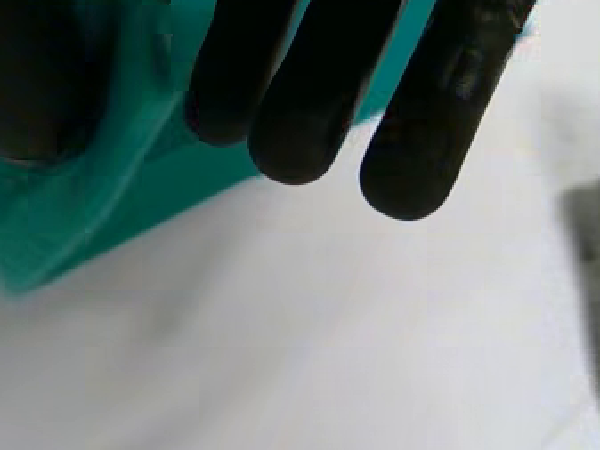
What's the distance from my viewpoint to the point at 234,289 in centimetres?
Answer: 23.9
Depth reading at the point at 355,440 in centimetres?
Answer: 25.9
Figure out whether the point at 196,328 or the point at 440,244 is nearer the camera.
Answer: point at 196,328
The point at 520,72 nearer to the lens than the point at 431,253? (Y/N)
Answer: N
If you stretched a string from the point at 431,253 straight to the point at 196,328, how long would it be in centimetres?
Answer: 11.4
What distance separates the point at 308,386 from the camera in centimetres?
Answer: 25.1
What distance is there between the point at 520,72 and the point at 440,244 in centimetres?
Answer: 11.3
